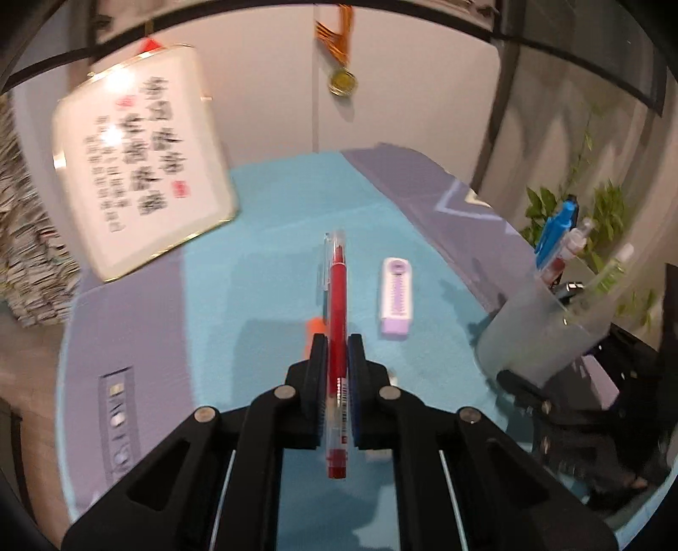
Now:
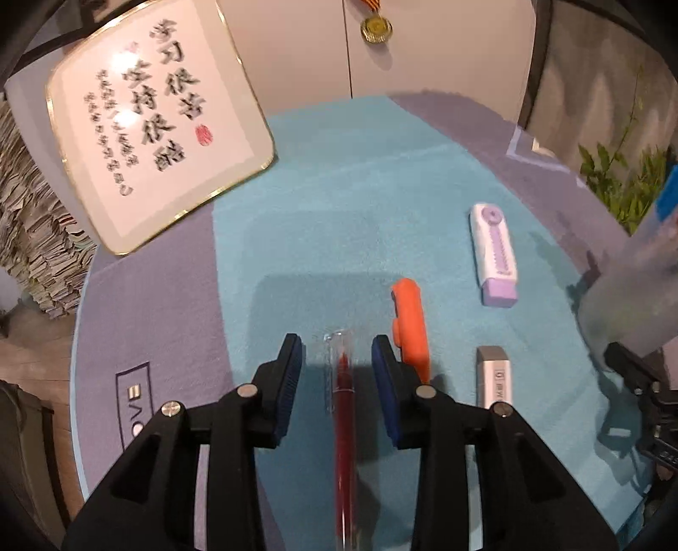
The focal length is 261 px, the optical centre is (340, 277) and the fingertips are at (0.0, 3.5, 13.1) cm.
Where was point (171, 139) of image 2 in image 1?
[156, 189]
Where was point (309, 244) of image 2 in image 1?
[254, 288]
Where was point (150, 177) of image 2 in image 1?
[136, 219]
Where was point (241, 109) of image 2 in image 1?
[212, 170]
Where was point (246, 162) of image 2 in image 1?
[214, 215]
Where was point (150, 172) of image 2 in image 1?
[137, 215]
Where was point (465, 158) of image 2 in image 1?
[393, 214]
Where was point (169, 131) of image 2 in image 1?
[155, 182]
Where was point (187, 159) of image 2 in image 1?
[167, 208]
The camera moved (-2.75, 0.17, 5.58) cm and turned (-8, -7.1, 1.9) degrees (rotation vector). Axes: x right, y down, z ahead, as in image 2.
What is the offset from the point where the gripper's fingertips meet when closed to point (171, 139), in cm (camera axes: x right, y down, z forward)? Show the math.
In image 1: (156, 189)
Lens distortion: too large to triangulate
Estimated depth ≈ 16.7 cm
Right of the camera ≈ -14.6 cm
Down from the camera ≈ -11.9 cm
Offset = (right, down, depth) - fingertips = (-14.6, -11.9, 16.7) - (0.0, 3.5, 13.1) = (-14.6, -15.4, 3.6) cm
If I closed now, would that point be between the fingertips? no
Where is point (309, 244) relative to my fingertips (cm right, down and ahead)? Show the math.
In image 1: (254, 288)
Lens distortion: too large to triangulate
Estimated depth ≈ 17.1 cm
Right of the camera = (x - centre x) × depth / focal length = (309 - 340) × 17.1 / 261 = -2.0 cm
Down from the camera = (y - centre y) × depth / focal length = (244 - 277) × 17.1 / 261 = -2.2 cm
Offset = (right, down, depth) - fingertips = (-2.0, -2.2, 17.1) - (0.0, 3.5, 13.1) = (-2.0, -5.7, 4.0) cm
If I closed now, would that point be between the fingertips? no
